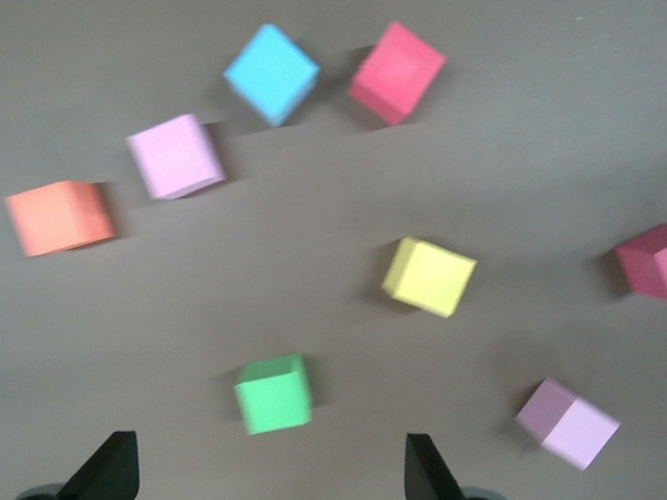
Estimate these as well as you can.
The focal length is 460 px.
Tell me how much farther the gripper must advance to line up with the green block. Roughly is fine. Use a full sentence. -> For the fingertips to be even with the green block, the arm must advance 312 millimeters.
